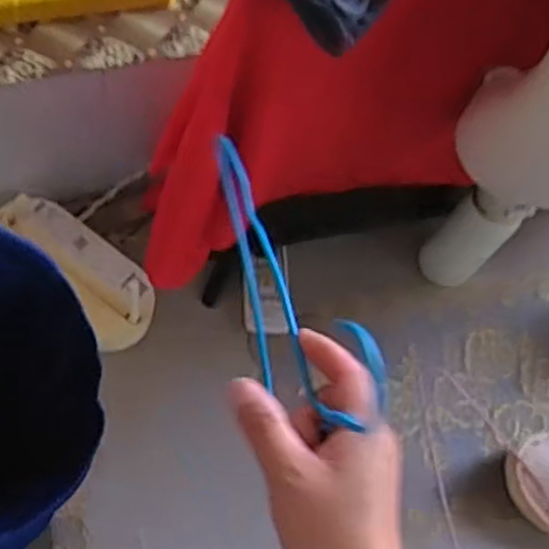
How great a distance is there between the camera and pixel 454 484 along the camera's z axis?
0.89m

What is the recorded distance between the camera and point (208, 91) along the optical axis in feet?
2.02

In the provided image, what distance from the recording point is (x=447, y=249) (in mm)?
963

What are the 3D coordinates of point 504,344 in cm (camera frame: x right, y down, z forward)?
(27.7, 8.9, 101.6)

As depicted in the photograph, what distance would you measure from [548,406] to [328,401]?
0.66 metres

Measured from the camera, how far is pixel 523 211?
905mm

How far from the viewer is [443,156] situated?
75.2 cm

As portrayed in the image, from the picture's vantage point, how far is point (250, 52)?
23.15 inches

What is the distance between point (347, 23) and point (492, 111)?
0.729 ft

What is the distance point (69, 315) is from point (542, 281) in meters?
0.79

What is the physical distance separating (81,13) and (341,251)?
16.63 inches

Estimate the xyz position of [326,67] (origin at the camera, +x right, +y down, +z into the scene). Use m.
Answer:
(0.036, -0.159, 0.619)

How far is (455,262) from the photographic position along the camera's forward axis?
0.97m

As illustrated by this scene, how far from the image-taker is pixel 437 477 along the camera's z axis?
89.6 centimetres

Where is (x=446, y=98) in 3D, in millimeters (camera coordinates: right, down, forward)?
(146, -155, 726)

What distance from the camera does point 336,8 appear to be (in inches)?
20.75
